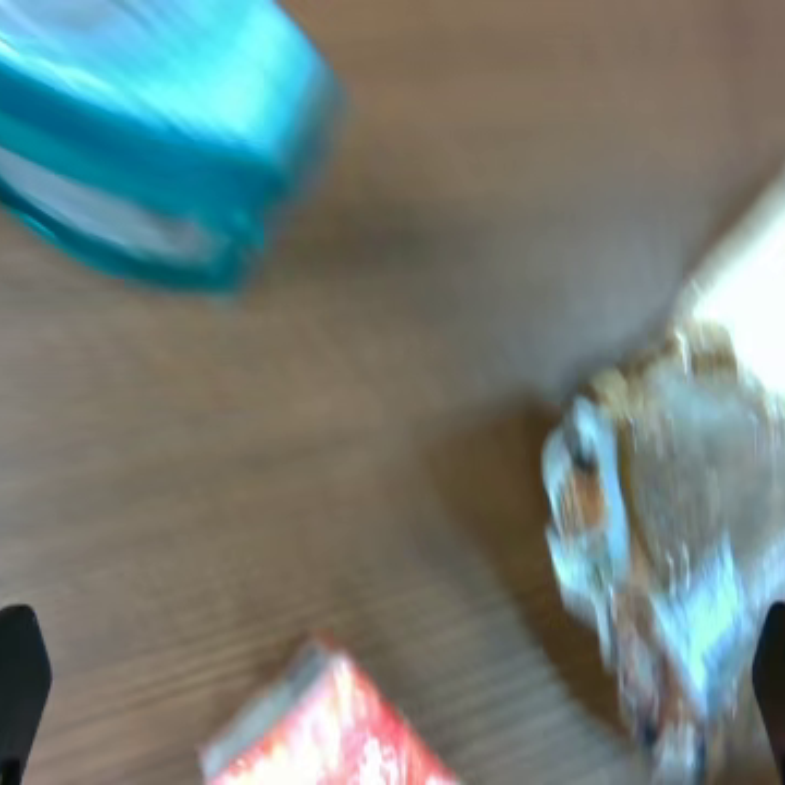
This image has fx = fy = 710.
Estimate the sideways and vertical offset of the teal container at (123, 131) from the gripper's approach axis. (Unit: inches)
1.5 in to the left / 2.4 in up.

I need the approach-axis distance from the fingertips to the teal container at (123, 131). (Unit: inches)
Roughly 1.3 in.

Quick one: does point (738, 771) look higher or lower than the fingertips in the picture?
Lower.

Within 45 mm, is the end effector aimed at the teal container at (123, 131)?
no

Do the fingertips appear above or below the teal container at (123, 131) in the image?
Below.

